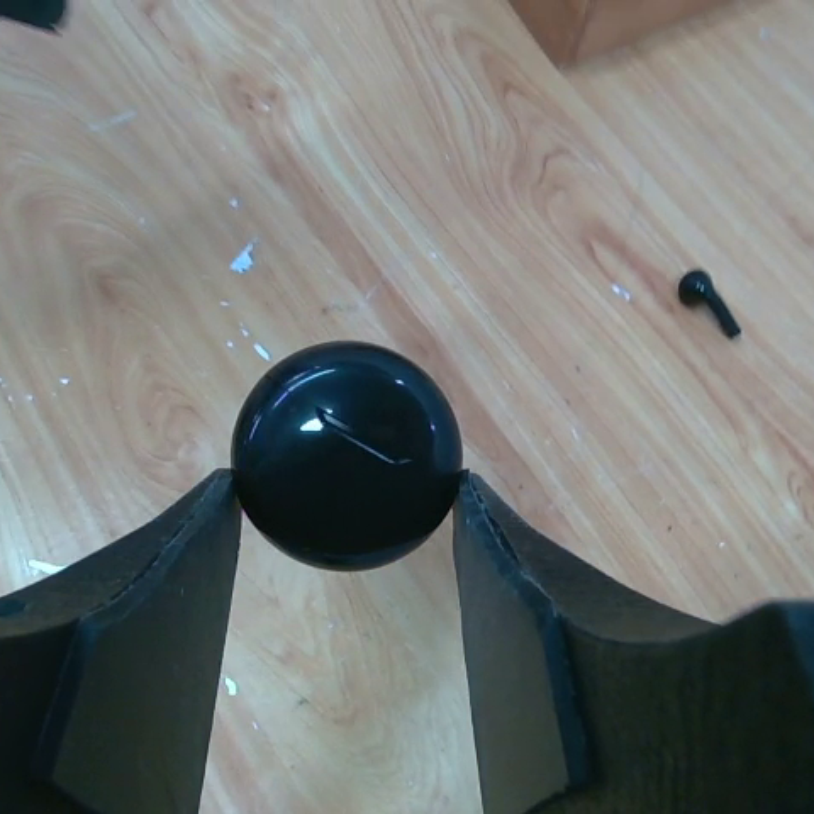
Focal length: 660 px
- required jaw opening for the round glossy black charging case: 0.047 m
